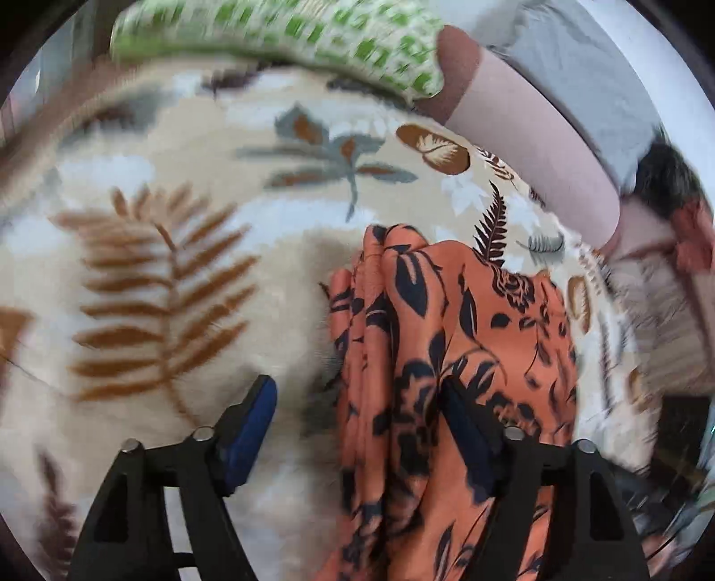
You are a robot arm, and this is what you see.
1. Tell me if the point near (178, 249) is nearer to the camera than 30 cm.
Yes.
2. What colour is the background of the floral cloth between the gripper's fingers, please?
The floral cloth has an orange background.
3. Depth-wise, how much farther is the spot at pixel (435, 131) than the spot at pixel (346, 414)? [centimeters] Digits only.
25.3
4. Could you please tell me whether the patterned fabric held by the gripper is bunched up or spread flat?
Bunched up
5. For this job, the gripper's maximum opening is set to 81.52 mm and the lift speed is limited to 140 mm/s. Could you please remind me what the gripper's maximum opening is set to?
The gripper's maximum opening is set to 81.52 mm.
6. Estimate how far from the lens the spot at pixel (337, 302) is. [centimeters] Digits only.
15.3
7. Give the depth of the spot at pixel (377, 297) relative to the camera. [centimeters] Digits only.
11.9
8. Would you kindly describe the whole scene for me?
A two-fingered gripper is at a piece of floral fabric above a cream surface printed with leaves and ferns. Behind it are several cushions or pillows, including a green and white patterned one, a pink one and a grey one. Some darker, blurry items are at the right side of the view.
